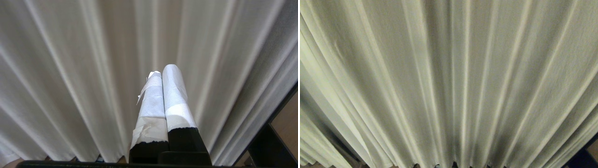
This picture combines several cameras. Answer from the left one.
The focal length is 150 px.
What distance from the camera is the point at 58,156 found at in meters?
1.108
